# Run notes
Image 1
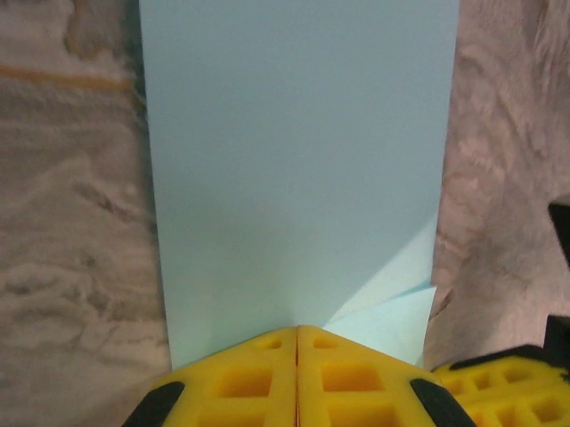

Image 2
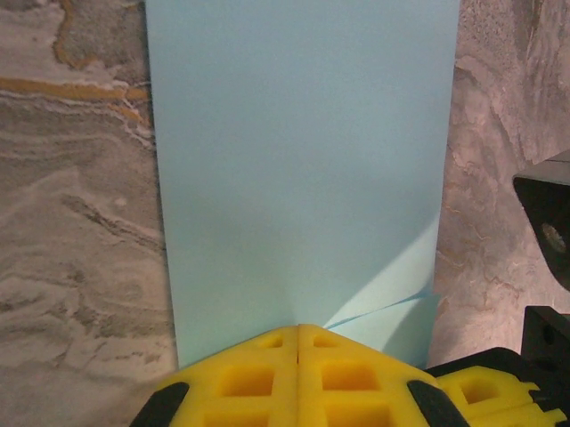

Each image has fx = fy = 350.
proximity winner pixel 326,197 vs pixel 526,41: pixel 326,197
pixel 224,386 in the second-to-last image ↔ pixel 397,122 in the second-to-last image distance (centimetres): 9.1
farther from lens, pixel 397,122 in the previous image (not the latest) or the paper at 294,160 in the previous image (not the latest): pixel 397,122 in the previous image (not the latest)
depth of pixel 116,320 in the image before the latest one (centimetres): 6.7
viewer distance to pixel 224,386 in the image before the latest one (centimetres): 7.1
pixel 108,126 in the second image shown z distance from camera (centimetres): 6.1
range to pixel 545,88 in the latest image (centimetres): 20.8
